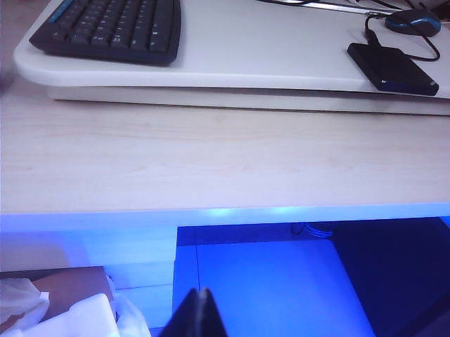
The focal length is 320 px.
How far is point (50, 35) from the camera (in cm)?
32.6
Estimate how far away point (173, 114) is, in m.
0.38
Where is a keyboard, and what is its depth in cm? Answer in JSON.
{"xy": [125, 31], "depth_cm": 35.0}
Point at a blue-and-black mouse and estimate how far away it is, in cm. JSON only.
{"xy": [422, 19], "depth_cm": 55.7}
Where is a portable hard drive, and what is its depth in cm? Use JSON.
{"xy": [389, 69], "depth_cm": 39.5}
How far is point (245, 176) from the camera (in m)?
0.32
